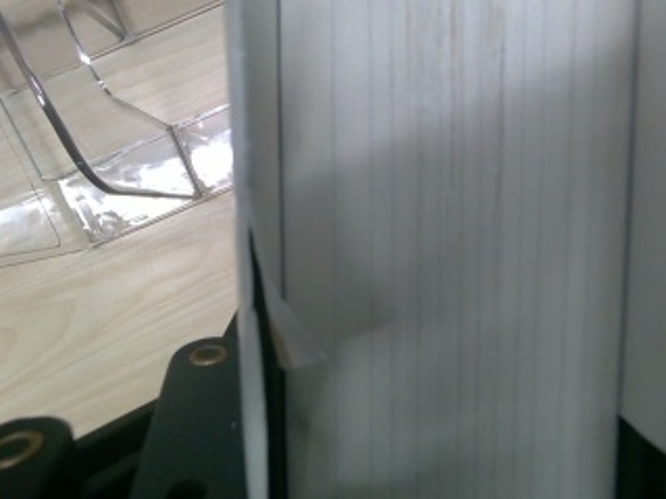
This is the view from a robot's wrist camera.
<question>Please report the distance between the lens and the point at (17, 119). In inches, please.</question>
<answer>Around 10.8 in.</answer>
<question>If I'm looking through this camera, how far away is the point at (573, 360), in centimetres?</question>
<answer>I'd say 6.2 cm.</answer>
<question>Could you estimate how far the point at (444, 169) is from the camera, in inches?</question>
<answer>About 2.3 in from the camera.</answer>
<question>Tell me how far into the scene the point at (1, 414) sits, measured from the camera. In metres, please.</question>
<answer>About 0.296 m.</answer>
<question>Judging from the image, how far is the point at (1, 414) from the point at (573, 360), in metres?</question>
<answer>Best guess: 0.351 m.</answer>
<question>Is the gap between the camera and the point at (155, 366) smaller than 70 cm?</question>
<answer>Yes.</answer>
